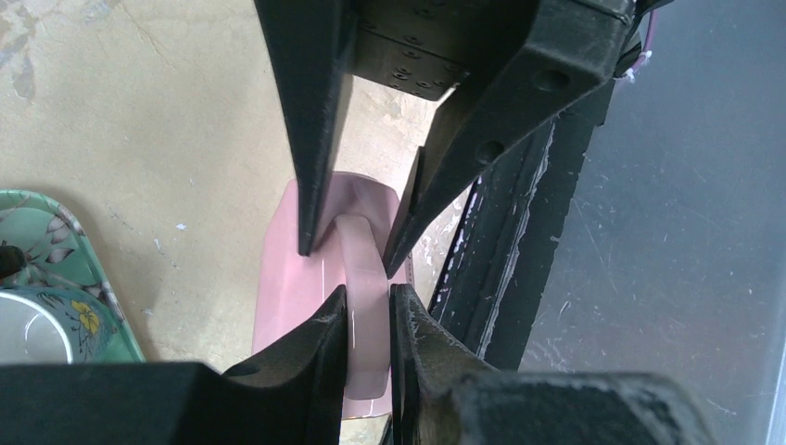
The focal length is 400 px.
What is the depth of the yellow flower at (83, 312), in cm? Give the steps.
Actual span ≈ 2.1 cm
Edge pixels: (71, 301), (98, 327)
Span in the image = √((98 − 71)² + (327 − 301)²) = 37 px
Depth = focal length × actual span / span in the image = 400 × 2.1 / 37 = 22.7 cm
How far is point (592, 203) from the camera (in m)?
0.448
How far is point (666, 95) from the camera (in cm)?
49.4
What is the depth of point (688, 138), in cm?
50.0
